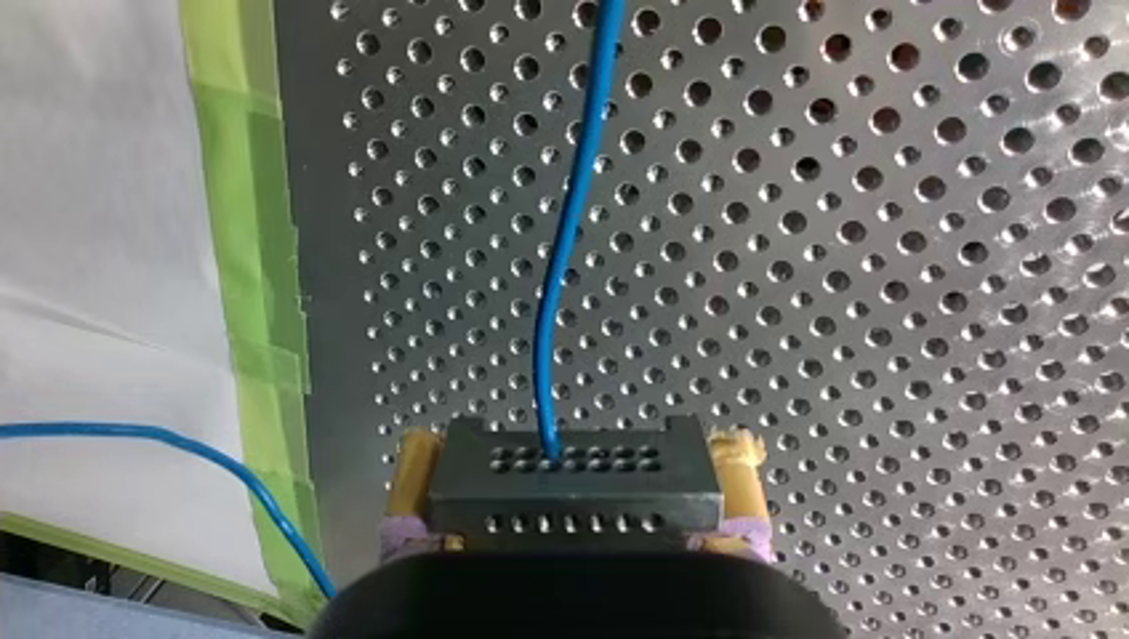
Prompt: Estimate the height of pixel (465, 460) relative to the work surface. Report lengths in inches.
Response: 7.4

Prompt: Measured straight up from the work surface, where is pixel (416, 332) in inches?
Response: 0.0

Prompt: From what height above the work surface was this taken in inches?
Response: 10.6

